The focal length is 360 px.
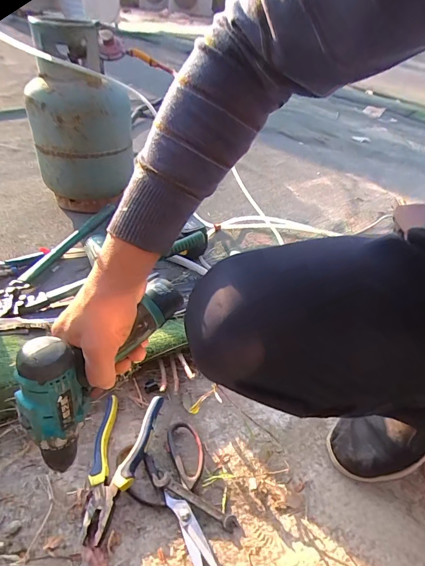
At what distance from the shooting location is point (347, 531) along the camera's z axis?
1.480 ft

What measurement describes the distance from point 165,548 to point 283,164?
131.0 centimetres

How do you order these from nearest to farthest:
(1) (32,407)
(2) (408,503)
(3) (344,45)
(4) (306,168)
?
(3) (344,45), (1) (32,407), (2) (408,503), (4) (306,168)

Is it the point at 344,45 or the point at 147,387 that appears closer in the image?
the point at 344,45

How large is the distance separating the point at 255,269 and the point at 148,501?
339mm

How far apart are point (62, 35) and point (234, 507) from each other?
2.965ft

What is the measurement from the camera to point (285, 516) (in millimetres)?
456

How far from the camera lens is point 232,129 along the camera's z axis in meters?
0.324

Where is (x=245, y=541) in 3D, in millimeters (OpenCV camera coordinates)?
(41, 318, 429)

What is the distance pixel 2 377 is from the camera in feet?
1.629

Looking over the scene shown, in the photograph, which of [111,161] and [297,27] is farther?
[111,161]

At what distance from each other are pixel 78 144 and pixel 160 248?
698 millimetres

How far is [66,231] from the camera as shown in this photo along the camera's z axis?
919 mm

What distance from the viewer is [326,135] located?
169.5 cm

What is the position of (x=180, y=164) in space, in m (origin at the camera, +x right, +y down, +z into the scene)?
(-0.028, -0.105, 0.320)

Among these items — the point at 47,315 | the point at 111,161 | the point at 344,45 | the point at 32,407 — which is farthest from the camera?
the point at 111,161

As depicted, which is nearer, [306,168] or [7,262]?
[7,262]

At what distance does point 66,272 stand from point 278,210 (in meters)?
0.671

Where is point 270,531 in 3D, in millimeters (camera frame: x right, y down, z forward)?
(73, 313, 440)

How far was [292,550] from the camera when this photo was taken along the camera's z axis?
42.7 cm

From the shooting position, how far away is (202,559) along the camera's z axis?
15.99 inches

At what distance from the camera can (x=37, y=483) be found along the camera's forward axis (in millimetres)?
451

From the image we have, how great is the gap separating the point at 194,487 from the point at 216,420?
0.109 metres
